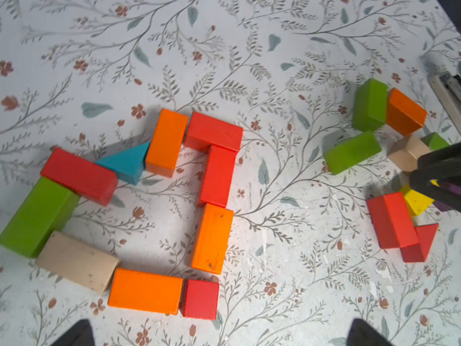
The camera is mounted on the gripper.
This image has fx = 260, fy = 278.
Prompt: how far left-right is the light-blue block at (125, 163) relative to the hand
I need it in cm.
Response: Left 9.0cm.

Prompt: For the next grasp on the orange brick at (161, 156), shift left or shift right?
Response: Left.

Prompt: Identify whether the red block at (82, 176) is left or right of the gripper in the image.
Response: Left.

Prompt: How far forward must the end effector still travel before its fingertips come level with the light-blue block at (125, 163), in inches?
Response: About 6.7in.

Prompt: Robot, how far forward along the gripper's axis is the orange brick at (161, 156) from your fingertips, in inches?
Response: About 7.1in.

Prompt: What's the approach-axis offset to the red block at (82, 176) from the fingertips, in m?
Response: About 0.153m.

